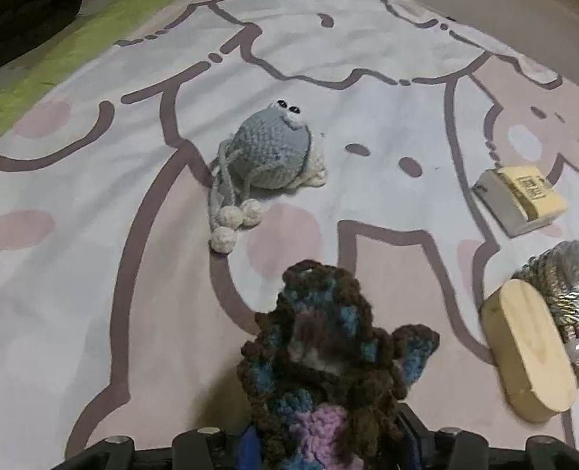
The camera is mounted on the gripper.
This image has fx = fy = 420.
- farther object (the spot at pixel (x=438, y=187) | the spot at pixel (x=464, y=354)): spot at pixel (x=438, y=187)
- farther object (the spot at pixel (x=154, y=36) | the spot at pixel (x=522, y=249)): spot at pixel (x=154, y=36)
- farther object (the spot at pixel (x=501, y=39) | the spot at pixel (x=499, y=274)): spot at pixel (x=501, y=39)
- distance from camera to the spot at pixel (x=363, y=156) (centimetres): 31.8
